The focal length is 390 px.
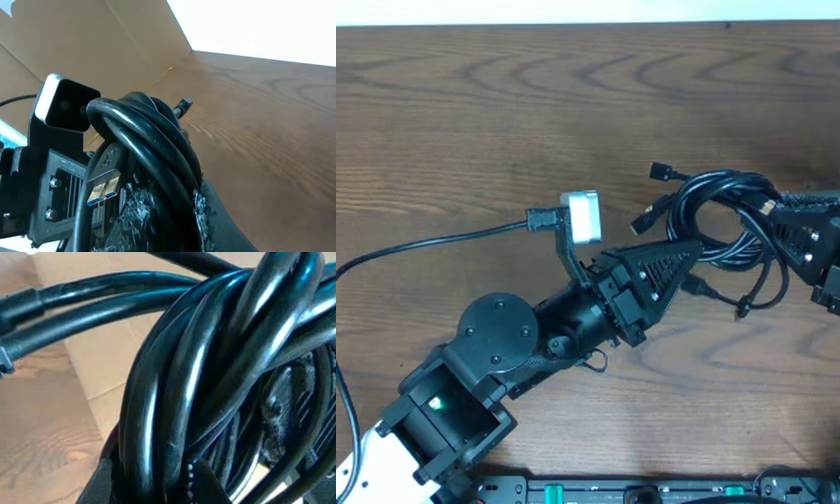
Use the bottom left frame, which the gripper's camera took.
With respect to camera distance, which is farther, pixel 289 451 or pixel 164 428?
pixel 289 451

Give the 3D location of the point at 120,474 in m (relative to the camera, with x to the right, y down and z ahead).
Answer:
(-0.011, 0.022, 0.090)

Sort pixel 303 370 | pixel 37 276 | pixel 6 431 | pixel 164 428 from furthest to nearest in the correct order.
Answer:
pixel 37 276
pixel 6 431
pixel 303 370
pixel 164 428

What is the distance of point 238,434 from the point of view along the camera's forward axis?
0.131 meters

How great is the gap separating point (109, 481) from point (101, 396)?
2.875 ft

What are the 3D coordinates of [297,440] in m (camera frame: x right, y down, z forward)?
(0.047, 0.023, 0.147)

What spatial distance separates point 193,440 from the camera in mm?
97

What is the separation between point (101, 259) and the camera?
0.948 metres

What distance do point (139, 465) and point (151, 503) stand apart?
15 millimetres

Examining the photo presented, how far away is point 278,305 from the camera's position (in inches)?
3.65

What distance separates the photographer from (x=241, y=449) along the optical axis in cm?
13.5

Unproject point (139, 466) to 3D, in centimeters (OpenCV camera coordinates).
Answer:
(-0.6, 1.9, 8.8)

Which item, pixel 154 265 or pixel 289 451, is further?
pixel 154 265

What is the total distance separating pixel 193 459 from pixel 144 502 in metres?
0.026

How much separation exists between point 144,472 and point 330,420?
89 mm

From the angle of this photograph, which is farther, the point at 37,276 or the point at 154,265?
the point at 37,276

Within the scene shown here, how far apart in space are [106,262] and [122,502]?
927mm

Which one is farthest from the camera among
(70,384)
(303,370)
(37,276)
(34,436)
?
(37,276)

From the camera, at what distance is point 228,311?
0.319ft

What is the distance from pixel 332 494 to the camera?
16.9 centimetres

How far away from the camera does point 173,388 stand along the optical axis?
9.0 cm

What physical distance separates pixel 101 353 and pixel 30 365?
0.686 feet

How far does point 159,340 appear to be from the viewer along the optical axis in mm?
96
